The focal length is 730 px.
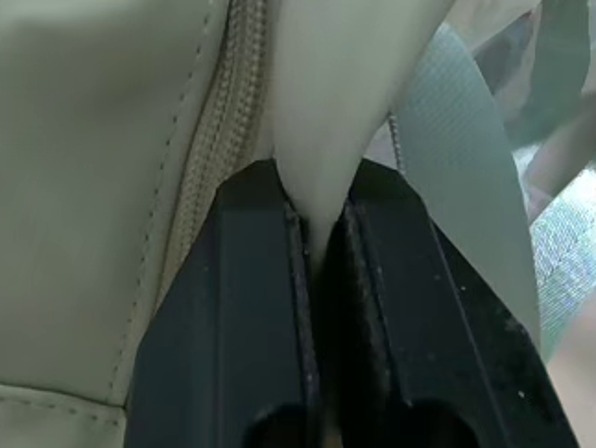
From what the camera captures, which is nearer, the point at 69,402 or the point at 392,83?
the point at 392,83

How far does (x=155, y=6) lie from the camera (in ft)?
0.30

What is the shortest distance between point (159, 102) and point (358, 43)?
0.105 feet

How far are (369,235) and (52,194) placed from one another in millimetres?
56

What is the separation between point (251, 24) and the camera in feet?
0.31

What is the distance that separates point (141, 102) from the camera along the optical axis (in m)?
0.10

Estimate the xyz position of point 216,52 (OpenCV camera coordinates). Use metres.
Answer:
(-0.011, -0.024, 0.097)

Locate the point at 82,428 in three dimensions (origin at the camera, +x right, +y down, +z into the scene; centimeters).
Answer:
(-3.5, 3.4, 12.1)

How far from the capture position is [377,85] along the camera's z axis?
80 millimetres

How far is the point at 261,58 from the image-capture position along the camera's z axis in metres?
0.10

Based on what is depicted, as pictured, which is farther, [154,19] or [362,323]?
[154,19]

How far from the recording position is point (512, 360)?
0.215 ft

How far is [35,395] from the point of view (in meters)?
0.12

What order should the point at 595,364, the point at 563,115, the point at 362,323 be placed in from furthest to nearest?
the point at 595,364
the point at 563,115
the point at 362,323

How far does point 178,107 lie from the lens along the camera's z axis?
100 millimetres

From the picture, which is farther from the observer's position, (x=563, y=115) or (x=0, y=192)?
(x=563, y=115)

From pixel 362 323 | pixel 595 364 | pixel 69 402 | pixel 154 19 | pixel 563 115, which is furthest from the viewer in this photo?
pixel 595 364

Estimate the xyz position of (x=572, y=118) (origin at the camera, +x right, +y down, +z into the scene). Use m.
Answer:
(0.068, -0.027, 0.183)

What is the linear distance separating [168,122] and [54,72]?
1.7 cm

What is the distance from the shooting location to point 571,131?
0.19 meters

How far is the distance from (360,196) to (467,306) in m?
0.02
